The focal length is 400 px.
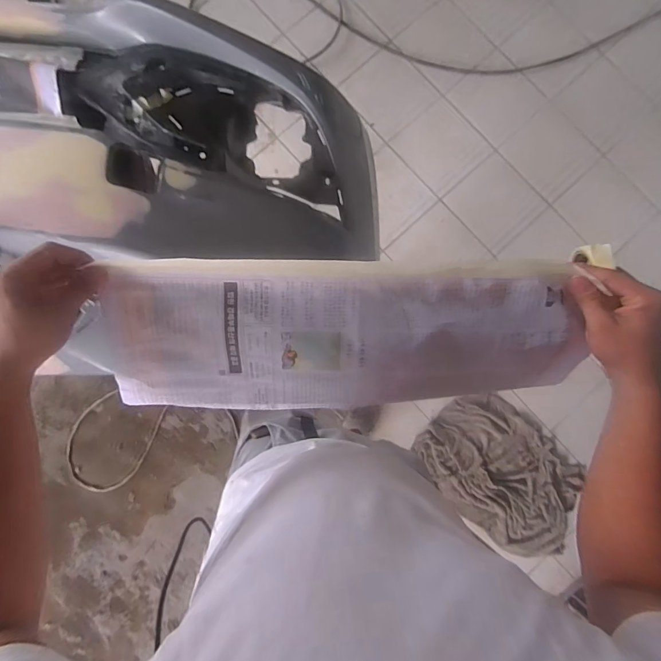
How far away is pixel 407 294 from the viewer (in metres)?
0.439

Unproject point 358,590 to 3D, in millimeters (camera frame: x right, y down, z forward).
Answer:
(19, 170, 263)

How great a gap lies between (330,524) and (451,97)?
178.8 cm

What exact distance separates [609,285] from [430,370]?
199 millimetres

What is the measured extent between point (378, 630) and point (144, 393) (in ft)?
1.147

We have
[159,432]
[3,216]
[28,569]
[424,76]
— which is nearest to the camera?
[28,569]

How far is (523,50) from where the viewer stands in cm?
165.6

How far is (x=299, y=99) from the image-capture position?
722 millimetres

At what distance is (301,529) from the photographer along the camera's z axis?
0.328m

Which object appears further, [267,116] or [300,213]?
[267,116]

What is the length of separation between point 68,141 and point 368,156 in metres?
0.553

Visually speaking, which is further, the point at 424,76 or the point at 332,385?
the point at 424,76

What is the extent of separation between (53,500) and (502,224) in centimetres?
197.9

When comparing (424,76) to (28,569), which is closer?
(28,569)

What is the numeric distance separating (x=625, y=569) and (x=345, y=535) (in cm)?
28.8

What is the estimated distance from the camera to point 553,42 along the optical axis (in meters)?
1.672

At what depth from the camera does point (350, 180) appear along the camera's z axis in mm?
815

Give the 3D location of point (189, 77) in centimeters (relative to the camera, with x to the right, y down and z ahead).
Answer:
(-23.0, -41.2, 65.6)

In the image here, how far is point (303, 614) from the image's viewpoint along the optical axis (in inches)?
9.52

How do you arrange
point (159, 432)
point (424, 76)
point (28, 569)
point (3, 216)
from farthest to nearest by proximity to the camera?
point (424, 76), point (159, 432), point (3, 216), point (28, 569)

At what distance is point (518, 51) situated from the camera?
1.655 meters

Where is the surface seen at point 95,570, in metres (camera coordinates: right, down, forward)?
(-0.852, 0.869, 1.457)

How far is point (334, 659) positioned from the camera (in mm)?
214
